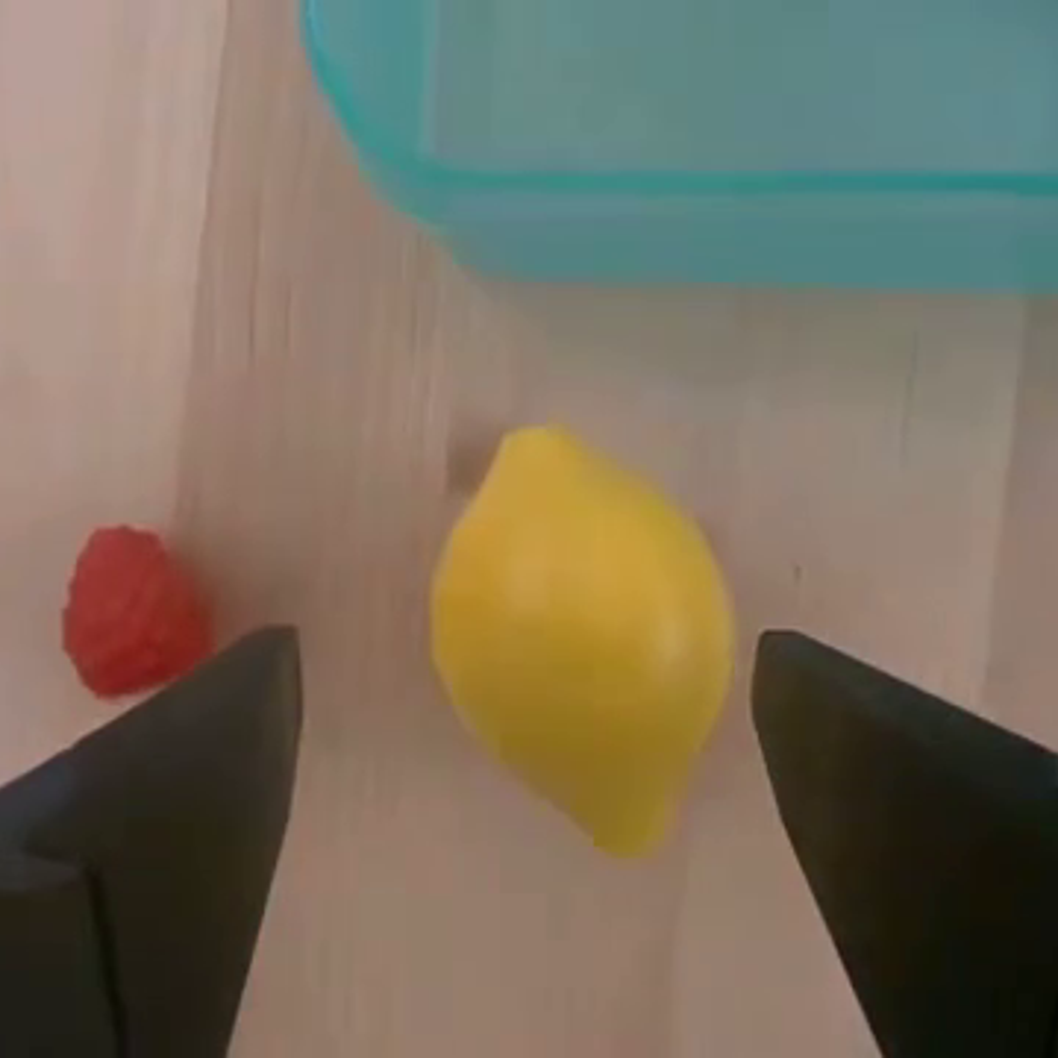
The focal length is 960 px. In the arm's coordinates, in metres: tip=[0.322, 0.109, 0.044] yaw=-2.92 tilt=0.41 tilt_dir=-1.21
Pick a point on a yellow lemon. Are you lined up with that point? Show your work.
Yellow lemon: at (583, 633)
Going straight down, the gripper lands at: (537, 669)
Offset right in the image ~ 0.006 m
Offset up in the image ~ 0.005 m
Image right, in the arm's axes = (cos(yaw), sin(yaw)) = (cos(-2.92), sin(-2.92)) = (-0.976, -0.220)
Image up, in the arm's axes = (-sin(yaw), cos(yaw)) = (0.220, -0.976)
Move = offset right * image right + offset up * image up = 0.006 * (-0.976, -0.220) + 0.005 * (0.220, -0.976) = (-0.005, -0.006) m
Target = tip + move = (0.322, 0.109) + (-0.005, -0.006) = (0.317, 0.103) m
Length of the move = sqrt((-0.005)**2 + (-0.006)**2) = 0.008 m
Lined up (within 0.02 m)? 0.008 < 0.02, so yes
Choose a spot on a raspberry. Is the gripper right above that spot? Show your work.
Raspberry: at (136, 609)
Going straight down, the gripper lands at: (537, 669)
Offset right in the image ~ -0.061 m
Offset up in the image ~ 0.006 m
Image right, in the arm's axes = (cos(yaw), sin(yaw)) = (cos(-2.92), sin(-2.92)) = (-0.976, -0.220)
Image up, in the arm's axes = (-sin(yaw), cos(yaw)) = (0.220, -0.976)
Move = offset right * image right + offset up * image up = -0.061 * (-0.976, -0.220) + 0.006 * (0.220, -0.976) = (0.061, 0.008) m
Target = tip + move = (0.322, 0.109) + (0.061, 0.008) = (0.383, 0.117) m
Length of the move = sqrt(0.061**2 + 0.008**2) = 0.062 m
Lined up (within 0.02 m)? 0.062 >= 0.02, so no
